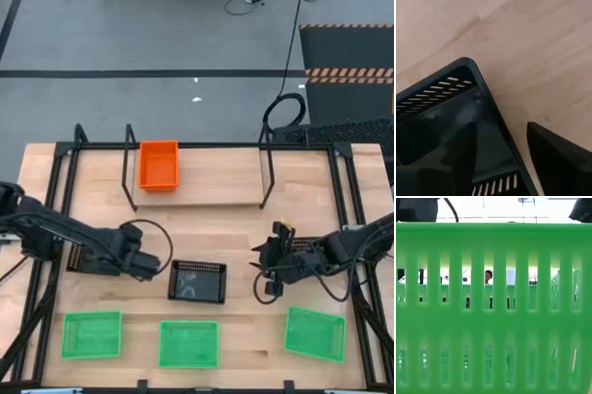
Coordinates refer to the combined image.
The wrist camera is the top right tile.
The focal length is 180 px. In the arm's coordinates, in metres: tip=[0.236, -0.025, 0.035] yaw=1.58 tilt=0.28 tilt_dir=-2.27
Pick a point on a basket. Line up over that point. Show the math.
Basket: at (417, 135)
Going straight down, the gripper lands at: (507, 111)
Offset right in the picture ≈ -0.093 m
Offset up in the picture ≈ -0.030 m
Picture right, in the arm's axes = (cos(yaw), sin(yaw)) = (cos(1.58), sin(1.58)) = (-0.009, 1.000)
Picture up, in the arm's axes = (-sin(yaw), cos(yaw)) = (-1.000, -0.009)
Move = offset right × picture right + offset up × picture up = -0.093 × (-0.009, 1.000) + (-0.030) × (-1.000, -0.009) = (0.031, -0.093) m
Target = tip + move = (0.236, -0.025) + (0.031, -0.093) = (0.267, -0.118) m
Distance to move = √(0.031² + (-0.093)²) = 0.098 m
Lined up before moving (within 0.02 m)? 0.098 ≥ 0.02, so no
